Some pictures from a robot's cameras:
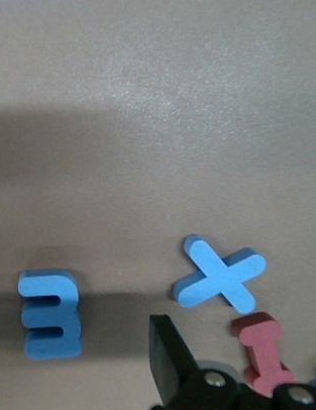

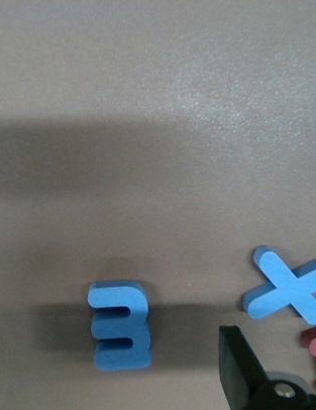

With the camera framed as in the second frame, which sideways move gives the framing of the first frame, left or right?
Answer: right
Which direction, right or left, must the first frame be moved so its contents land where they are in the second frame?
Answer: right
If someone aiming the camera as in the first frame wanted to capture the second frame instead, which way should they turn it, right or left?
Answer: left
